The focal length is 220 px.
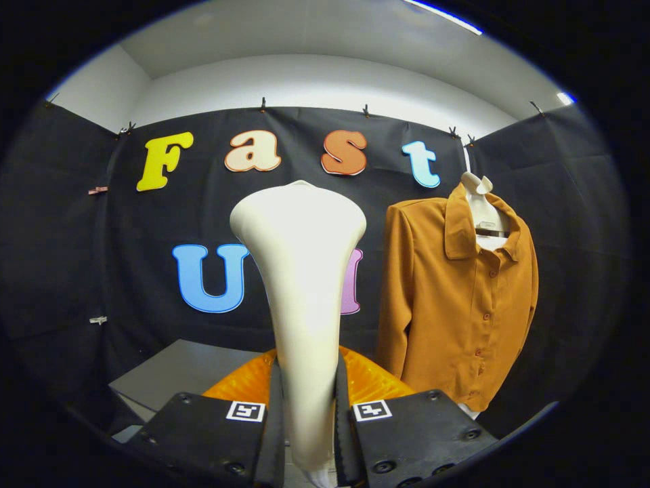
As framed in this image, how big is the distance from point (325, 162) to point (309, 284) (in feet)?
3.01

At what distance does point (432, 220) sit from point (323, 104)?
1.04m

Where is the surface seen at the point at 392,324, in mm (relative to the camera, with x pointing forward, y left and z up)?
(338, -115, -154)

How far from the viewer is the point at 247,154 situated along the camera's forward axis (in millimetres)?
854

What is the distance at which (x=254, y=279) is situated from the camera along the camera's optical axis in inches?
32.36

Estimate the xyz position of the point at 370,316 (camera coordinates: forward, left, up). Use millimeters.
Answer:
(853, -191, -340)

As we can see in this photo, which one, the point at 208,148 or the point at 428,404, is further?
the point at 208,148

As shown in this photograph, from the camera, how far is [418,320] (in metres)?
0.34

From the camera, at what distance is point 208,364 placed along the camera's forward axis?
38.1cm

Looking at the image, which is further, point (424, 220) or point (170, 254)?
point (170, 254)

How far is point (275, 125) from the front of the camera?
88.8 centimetres

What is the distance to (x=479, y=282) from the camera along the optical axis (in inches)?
13.78

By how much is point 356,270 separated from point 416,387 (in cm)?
59.7

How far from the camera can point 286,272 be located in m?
0.11

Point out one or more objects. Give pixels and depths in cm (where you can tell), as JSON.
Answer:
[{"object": "cream plastic garment steamer", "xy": [302, 271], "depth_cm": 11.2}, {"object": "hanging rust-orange button-front shirt", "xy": [462, 298], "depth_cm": 34.6}, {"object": "hanger", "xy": [483, 210]}]

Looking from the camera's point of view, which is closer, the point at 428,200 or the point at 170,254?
the point at 428,200

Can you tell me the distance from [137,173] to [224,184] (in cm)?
52.0

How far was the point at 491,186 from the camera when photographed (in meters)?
0.37
